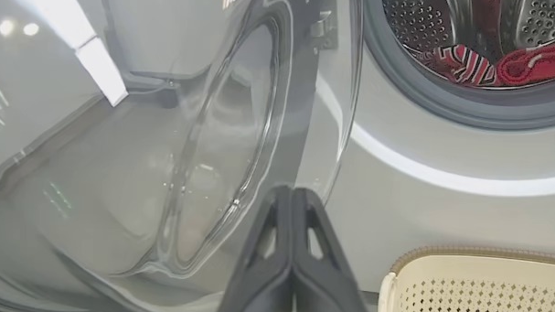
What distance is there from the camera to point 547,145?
470mm

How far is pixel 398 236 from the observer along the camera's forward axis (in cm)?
55.6

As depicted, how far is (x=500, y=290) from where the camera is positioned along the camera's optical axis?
20.95 inches

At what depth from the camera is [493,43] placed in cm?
69.1

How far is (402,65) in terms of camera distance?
458 mm

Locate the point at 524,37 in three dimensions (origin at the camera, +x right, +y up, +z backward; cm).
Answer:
(38.1, 18.3, -67.1)

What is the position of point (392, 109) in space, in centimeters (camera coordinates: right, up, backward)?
(12.9, 5.3, -49.7)

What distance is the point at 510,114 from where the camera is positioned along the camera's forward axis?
46.9 centimetres

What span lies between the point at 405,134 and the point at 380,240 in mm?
139

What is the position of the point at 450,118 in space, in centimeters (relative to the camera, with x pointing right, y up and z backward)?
(18.9, 4.1, -48.7)

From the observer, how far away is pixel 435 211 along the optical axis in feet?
1.711

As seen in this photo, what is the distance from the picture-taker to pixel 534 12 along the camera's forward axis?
2.135ft

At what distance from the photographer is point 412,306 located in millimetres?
549
